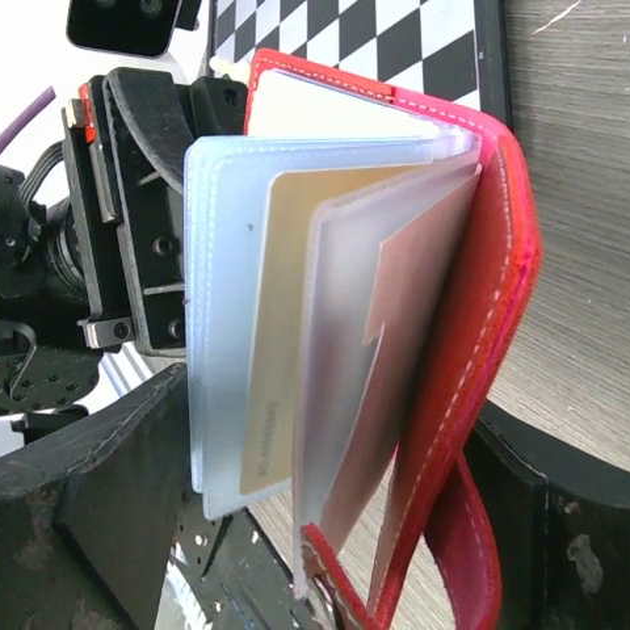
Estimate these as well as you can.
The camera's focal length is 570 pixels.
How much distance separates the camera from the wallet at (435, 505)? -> ~10.7 cm
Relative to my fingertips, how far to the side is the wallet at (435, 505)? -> Right 2.5 cm
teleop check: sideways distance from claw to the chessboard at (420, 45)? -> Right 6.0 cm
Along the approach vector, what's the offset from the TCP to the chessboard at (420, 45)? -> ~24.8 cm
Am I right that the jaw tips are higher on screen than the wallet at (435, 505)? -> Yes
